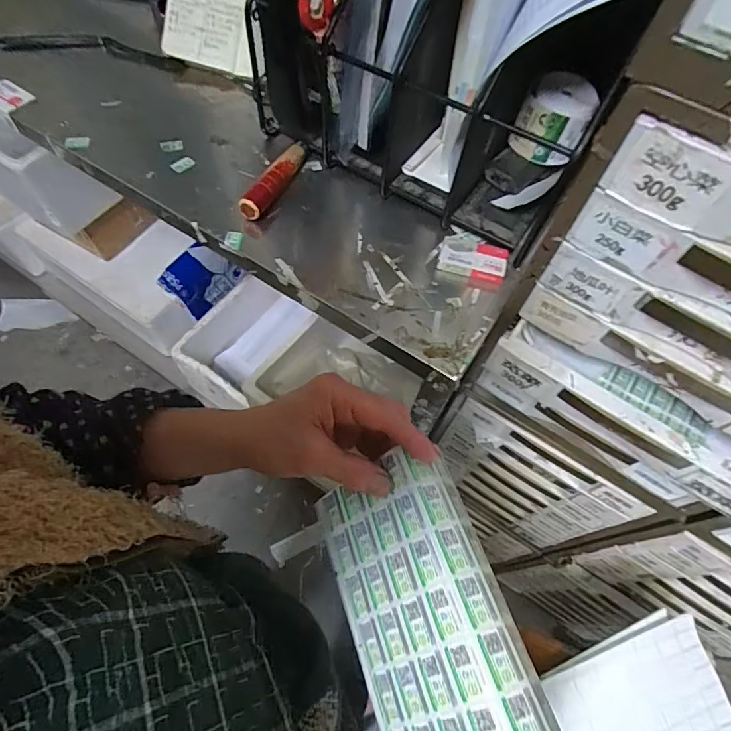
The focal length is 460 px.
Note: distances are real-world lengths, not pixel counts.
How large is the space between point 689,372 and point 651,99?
227mm

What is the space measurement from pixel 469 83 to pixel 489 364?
0.272m

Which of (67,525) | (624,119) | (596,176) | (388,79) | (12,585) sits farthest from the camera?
(388,79)

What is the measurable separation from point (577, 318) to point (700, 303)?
0.303ft

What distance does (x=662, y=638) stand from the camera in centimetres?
54.7

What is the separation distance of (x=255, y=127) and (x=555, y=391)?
48.9 centimetres

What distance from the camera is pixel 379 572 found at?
28.9cm

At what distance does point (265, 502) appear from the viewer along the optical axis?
1.283 metres

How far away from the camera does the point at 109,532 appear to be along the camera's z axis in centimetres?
24.5

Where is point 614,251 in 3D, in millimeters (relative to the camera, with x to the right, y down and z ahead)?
(190, -87, 348)

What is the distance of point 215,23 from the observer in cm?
59.9

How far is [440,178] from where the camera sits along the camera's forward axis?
0.532 metres

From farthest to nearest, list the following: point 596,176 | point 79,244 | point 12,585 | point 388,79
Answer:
point 79,244
point 388,79
point 596,176
point 12,585

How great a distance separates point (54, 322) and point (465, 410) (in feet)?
4.737

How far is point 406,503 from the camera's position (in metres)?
0.289

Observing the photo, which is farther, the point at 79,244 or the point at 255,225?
the point at 79,244

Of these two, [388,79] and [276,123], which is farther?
[276,123]

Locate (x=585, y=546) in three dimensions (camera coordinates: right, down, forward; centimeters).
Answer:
(36.8, 30.3, 76.1)

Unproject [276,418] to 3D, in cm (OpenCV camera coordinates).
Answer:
(-6.0, 3.6, 30.8)

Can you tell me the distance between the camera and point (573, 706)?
1.696 ft

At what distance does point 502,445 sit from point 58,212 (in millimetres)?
1084

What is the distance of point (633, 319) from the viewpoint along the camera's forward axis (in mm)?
384

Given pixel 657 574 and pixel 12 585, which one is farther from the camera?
pixel 657 574
